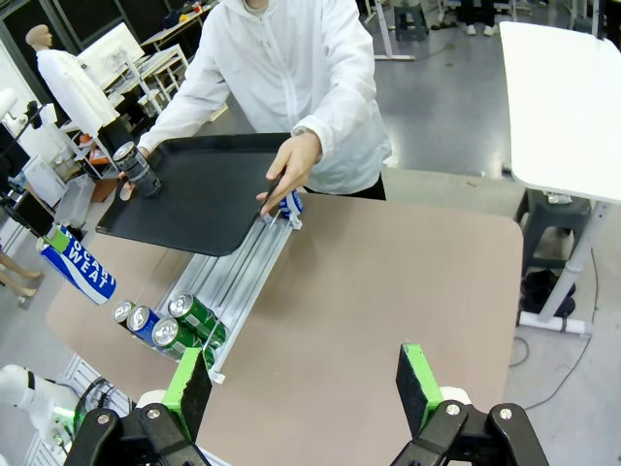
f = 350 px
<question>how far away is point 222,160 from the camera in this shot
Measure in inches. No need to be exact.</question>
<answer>27 in</answer>
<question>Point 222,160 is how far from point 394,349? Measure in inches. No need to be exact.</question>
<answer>19 in</answer>
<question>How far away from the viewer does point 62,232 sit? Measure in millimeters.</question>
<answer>368 mm</answer>
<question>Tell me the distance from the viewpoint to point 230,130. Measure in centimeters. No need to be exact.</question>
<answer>296 cm</answer>
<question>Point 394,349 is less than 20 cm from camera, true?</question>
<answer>No</answer>
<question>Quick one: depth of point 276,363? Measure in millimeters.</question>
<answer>588 mm</answer>
